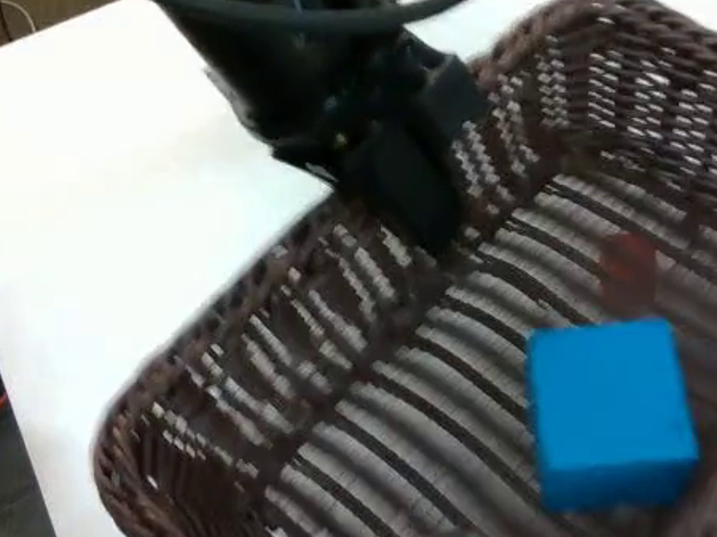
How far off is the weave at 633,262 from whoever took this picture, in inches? 20.6 inches
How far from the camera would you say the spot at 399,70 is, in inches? 13.2 inches
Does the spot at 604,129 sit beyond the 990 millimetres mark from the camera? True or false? false
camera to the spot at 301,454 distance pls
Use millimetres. 484 millimetres
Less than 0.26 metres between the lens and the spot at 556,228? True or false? false
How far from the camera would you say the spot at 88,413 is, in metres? 0.543 metres
